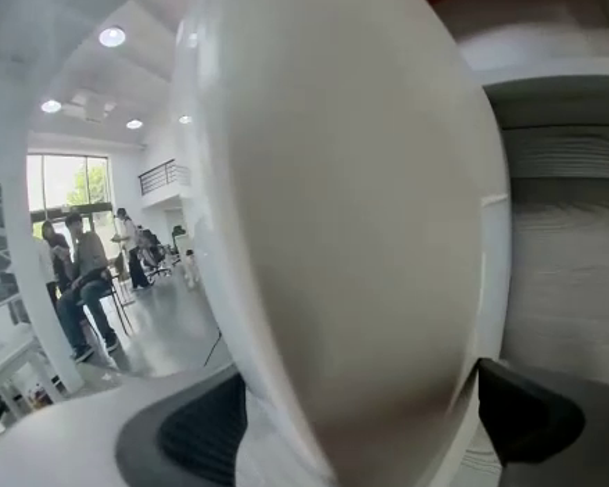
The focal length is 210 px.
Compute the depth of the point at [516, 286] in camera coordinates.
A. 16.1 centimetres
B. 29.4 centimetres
A
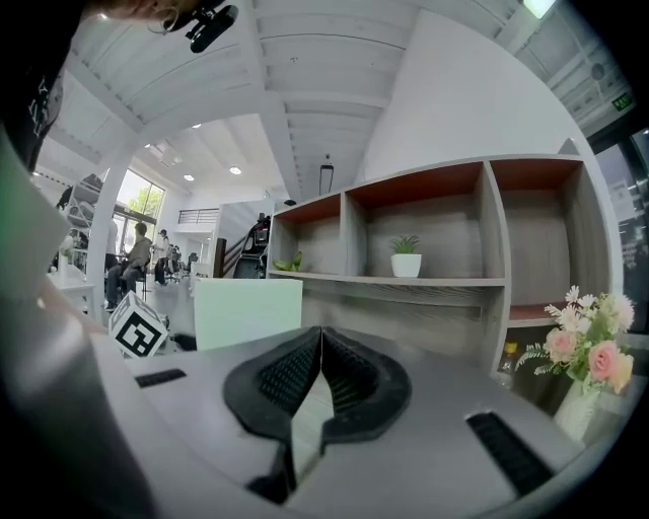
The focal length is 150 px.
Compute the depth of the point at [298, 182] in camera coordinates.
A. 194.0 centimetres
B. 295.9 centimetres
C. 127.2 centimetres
B
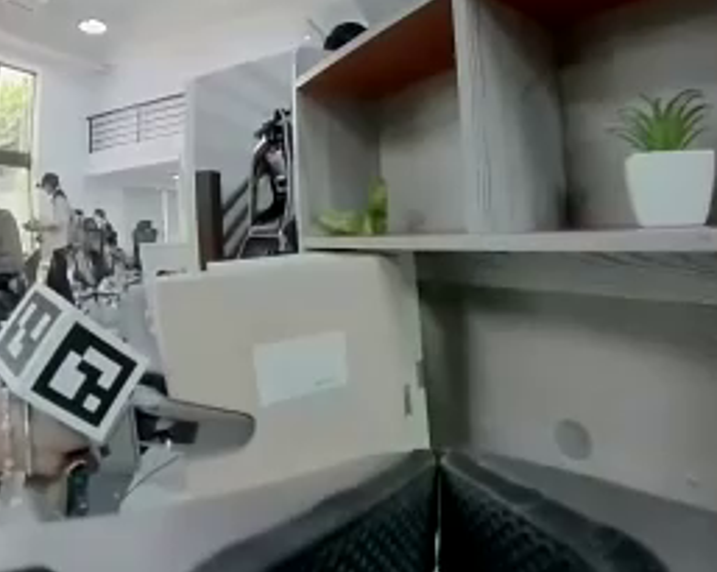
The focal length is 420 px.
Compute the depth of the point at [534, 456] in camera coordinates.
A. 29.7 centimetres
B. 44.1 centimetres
B
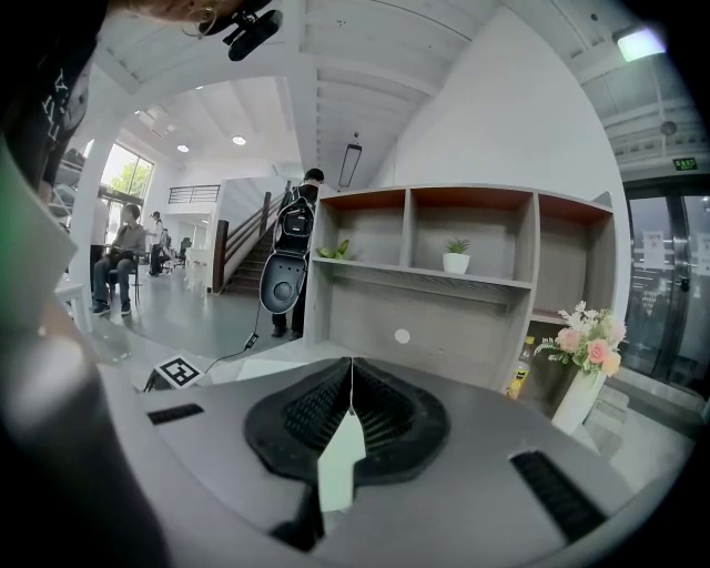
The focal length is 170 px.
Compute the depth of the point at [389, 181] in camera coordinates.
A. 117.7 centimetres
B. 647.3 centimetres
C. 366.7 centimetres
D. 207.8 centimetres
D
